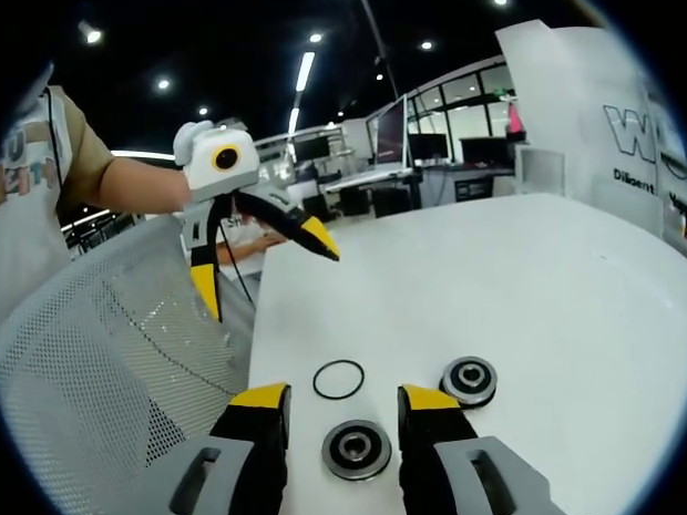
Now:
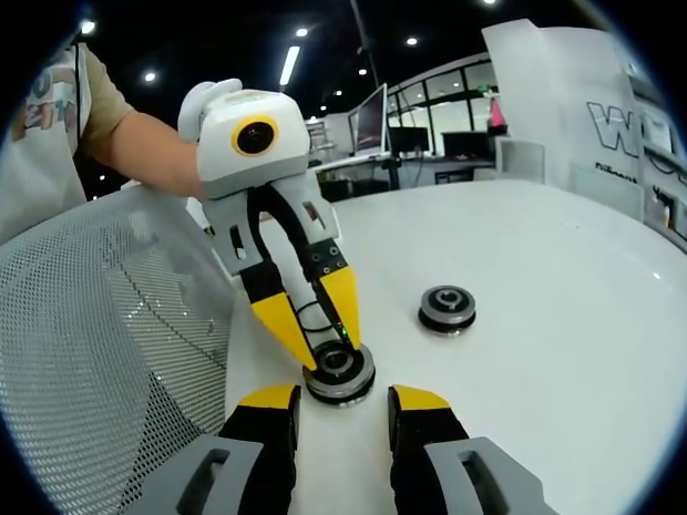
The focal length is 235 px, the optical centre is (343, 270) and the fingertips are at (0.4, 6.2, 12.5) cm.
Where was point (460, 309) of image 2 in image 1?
[482, 388]
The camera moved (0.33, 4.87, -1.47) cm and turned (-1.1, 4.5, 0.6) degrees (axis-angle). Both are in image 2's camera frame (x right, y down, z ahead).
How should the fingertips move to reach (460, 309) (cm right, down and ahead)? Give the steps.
Same point in image 1: (482, 388)
Lens distortion: too large to triangulate
Depth by eye ≈ 14.6 cm
Right of the camera ≈ 8.0 cm
Down from the camera ≈ 2.7 cm
From the fingertips = (right, down, depth) − fingertips = (8.0, 2.7, 14.6) − (0.4, 6.2, 12.5) = (7.6, -3.5, 2.1) cm
Between the fingers? no
